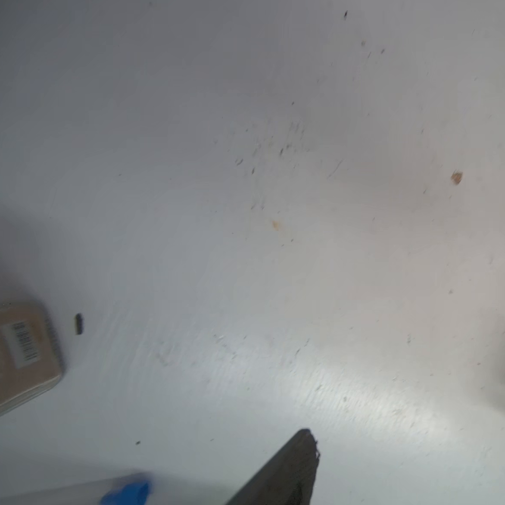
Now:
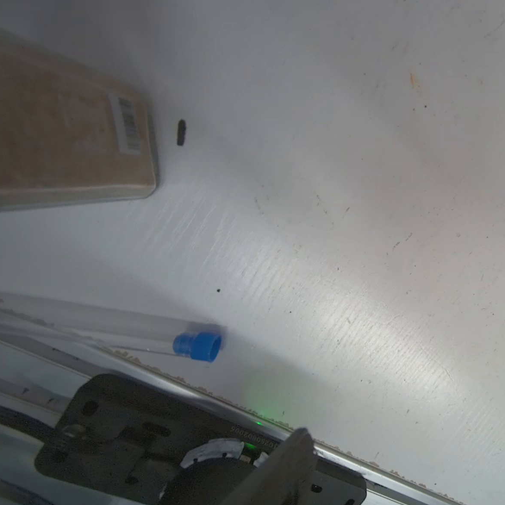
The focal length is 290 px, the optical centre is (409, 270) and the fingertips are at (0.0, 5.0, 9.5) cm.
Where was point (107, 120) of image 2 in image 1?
[1, 350]
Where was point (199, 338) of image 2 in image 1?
[124, 492]
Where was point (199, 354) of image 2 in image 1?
out of view
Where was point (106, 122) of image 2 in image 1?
[0, 352]
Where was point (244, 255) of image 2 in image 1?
[156, 405]
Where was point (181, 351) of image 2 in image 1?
out of view
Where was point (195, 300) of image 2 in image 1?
[117, 458]
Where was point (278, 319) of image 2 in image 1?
[201, 449]
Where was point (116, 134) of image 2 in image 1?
[12, 356]
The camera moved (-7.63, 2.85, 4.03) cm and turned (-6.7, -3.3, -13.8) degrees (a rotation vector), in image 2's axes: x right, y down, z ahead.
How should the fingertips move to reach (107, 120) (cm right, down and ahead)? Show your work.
Same point in image 1: (1, 350)
Lens distortion: small, but non-square pixels can throw off triangulation
Estimated depth ≈ 11.6 cm
Right of the camera ≈ -12.2 cm
Down from the camera ≈ -5.7 cm
From the fingertips = (right, down, depth) − fingertips = (-12.2, -5.7, 11.6) − (0.0, 5.0, 9.5) = (-12.2, -10.7, 2.1) cm
Would closing now pinch that exact spot? no
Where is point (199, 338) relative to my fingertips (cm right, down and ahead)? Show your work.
Same point in image 1: (124, 492)
Lens distortion: small
Corrected for the turn = (124, 492) rotated by (6.7, 3.3, 13.8) degrees = (136, 371)
Parallax in x = 136 − 199 = -63 px
Pixels from centre = 136 − 409 = -273 px
Depth = (focal length × move right − pixels from centre × move ahead) / parallax = (290 × (-7.63) − (-273) × 4.03) / (-63) = (-2212.7 − (-1100.19)) / (-63) = -1112.51 / (-63) = 17.7 cm
Right of the camera ≈ -13.0 cm
Down from the camera ≈ 3.9 cm
From the fingertips = (right, down, depth) − fingertips = (-13.0, 3.9, 17.7) − (0.0, 5.0, 9.5) = (-13.0, -1.1, 8.2) cm
Would closing now pinch that exact spot? no
